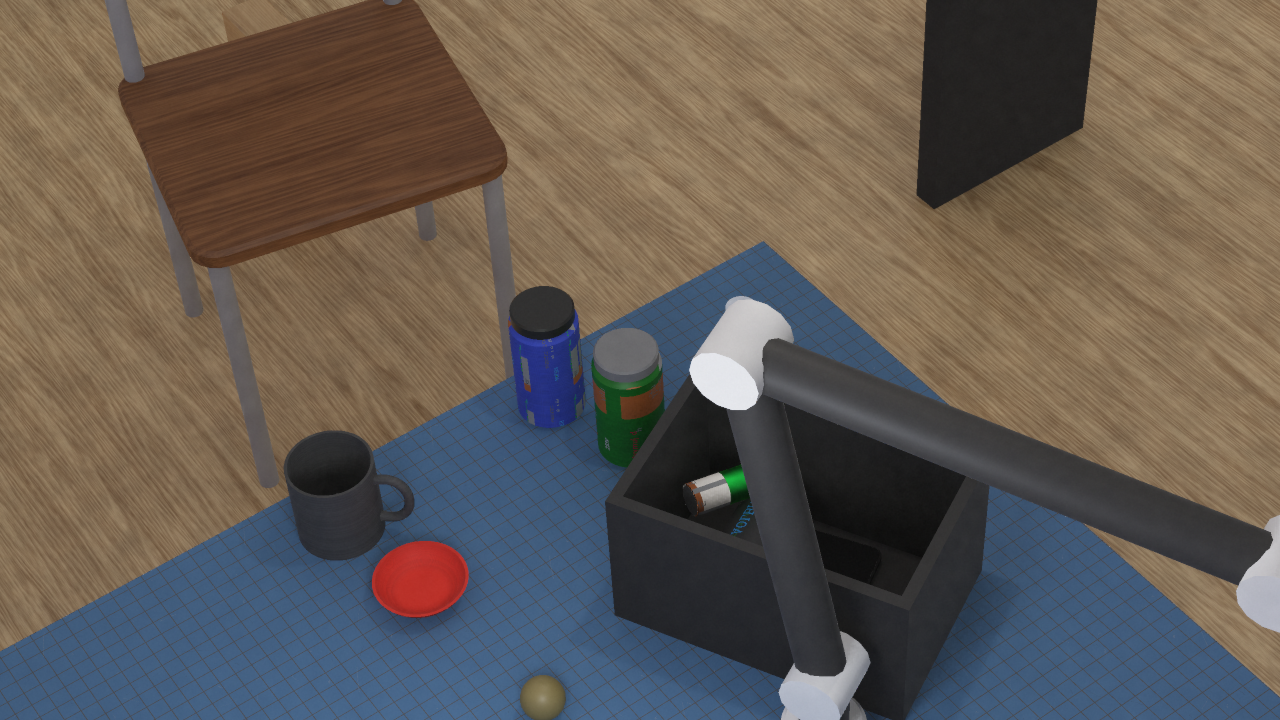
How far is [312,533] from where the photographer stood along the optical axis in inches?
92.72

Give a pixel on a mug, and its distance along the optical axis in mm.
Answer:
(348, 511), 2330 mm

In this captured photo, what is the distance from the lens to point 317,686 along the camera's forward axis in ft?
7.453

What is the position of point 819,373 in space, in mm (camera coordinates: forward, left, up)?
(1841, -138, -10)

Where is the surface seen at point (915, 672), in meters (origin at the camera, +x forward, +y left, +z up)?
(2.193, -0.253, -0.287)

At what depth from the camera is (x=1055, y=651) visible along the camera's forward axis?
226.1 cm

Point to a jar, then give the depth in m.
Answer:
(626, 392), 2.356 m

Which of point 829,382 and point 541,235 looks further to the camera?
point 541,235

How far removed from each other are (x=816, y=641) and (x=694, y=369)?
326 mm

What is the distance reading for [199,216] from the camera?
310.7cm

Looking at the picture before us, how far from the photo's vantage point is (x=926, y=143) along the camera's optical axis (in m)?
3.650

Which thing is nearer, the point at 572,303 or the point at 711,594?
the point at 711,594

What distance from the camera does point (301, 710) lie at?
225.3 centimetres

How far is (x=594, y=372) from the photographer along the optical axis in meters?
2.369

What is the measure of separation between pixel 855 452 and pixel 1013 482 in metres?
0.491

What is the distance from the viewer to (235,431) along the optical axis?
11.376 ft

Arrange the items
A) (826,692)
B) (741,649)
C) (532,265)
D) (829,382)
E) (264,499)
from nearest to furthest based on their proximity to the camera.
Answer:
(829,382), (826,692), (741,649), (264,499), (532,265)

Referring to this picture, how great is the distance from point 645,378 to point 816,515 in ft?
0.717

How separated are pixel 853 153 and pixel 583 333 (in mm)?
574
